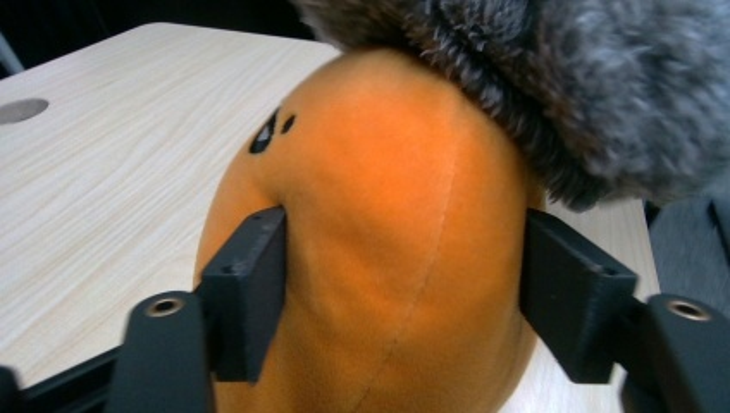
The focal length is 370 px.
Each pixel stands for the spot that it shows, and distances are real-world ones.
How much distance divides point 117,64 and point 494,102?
47.4 cm

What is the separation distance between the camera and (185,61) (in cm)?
41.7

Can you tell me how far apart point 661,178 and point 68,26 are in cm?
187.9

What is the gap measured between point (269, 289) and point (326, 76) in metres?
0.05

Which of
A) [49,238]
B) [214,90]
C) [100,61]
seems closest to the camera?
[49,238]

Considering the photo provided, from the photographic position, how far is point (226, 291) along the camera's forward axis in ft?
0.21

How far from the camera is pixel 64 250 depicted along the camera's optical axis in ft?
0.71

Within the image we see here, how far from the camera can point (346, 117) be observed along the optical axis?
92mm

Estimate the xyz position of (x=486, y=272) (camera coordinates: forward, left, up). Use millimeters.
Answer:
(89, -29, -16)

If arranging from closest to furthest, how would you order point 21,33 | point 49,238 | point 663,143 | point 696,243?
1. point 663,143
2. point 49,238
3. point 696,243
4. point 21,33

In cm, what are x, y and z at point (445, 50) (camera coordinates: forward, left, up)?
(8.1, -1.8, 3.4)

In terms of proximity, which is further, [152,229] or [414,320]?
[152,229]

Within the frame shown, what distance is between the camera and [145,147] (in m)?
0.29

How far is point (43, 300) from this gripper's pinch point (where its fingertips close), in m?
0.20

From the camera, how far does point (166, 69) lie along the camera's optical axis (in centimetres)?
40.2

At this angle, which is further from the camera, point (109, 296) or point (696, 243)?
point (696, 243)

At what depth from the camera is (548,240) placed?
8.0cm

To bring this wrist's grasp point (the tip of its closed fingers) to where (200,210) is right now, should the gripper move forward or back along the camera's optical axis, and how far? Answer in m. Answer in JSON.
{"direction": "forward", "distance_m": 0.126}

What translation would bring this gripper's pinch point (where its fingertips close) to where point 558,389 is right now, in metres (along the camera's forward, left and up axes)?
(0.043, -0.071, -0.071)

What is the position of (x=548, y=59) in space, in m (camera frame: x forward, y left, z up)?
(0.078, -0.039, 0.031)

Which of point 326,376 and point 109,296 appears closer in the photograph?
point 326,376

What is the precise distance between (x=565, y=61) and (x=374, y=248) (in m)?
0.06

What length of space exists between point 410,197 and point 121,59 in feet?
1.60

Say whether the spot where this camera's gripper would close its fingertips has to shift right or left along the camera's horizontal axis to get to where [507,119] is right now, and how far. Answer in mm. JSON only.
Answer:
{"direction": "right", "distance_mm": 20}

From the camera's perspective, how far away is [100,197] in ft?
0.82

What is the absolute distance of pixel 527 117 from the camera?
8.2cm
